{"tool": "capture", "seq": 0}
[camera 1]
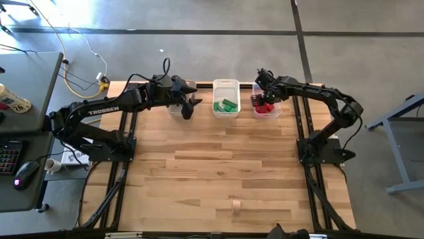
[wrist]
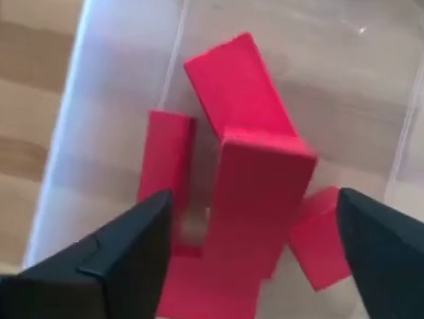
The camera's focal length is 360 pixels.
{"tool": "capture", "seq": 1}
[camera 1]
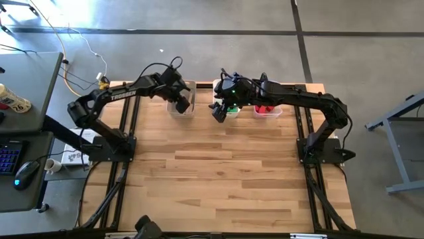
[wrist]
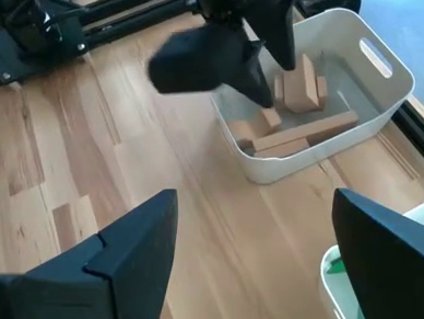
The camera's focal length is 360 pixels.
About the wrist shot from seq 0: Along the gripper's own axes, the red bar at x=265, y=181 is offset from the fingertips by 2 millimetres to the right, 5 millimetres up and 6 millimetres forward.
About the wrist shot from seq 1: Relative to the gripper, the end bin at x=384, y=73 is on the right.
